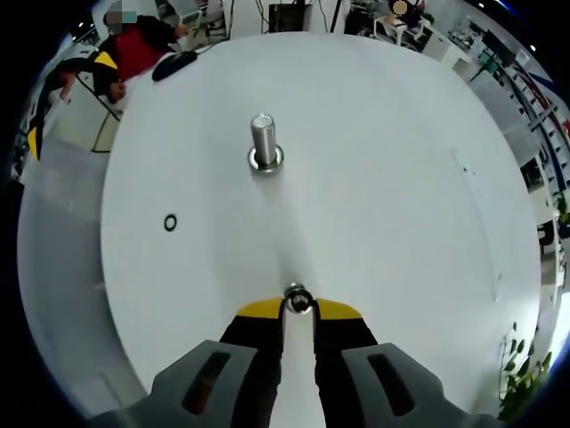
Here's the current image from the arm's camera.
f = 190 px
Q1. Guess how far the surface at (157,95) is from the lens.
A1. 23.1 cm.

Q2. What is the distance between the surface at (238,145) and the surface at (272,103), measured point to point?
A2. 8.2 cm.

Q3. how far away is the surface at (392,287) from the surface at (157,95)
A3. 47.0 cm.

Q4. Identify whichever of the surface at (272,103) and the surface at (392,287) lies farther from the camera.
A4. The surface at (272,103).

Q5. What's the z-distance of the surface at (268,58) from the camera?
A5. 26.0 cm.

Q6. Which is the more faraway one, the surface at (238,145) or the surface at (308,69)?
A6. The surface at (308,69).

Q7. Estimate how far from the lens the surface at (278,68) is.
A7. 24.9 cm.

